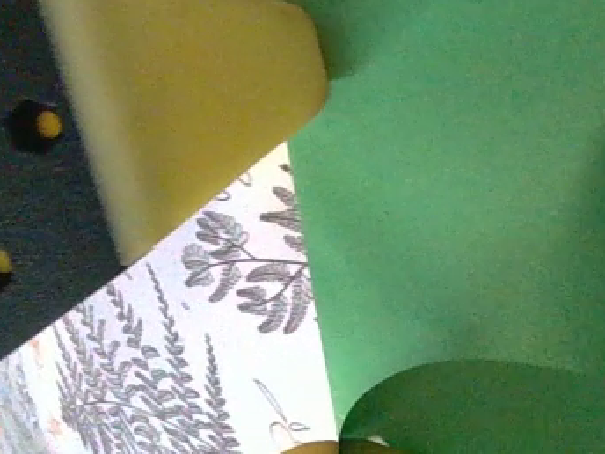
**Which has the lower depth value, the spot at pixel [308, 379] or the spot at pixel [155, 62]?**
The spot at pixel [155, 62].

**Which has the lower depth value, the spot at pixel [486, 375] or the spot at pixel [36, 76]?**
The spot at pixel [36, 76].

**Which has the lower depth value, the spot at pixel [269, 187] or the spot at pixel [57, 34]?**
The spot at pixel [57, 34].

**Say whether the spot at pixel [90, 23] is located less than 20 cm from the camera that shot this.**
Yes.

**what is distance between the spot at pixel [308, 379] and the spot at pixel [269, 187]
(in cm)**
3.8 cm.

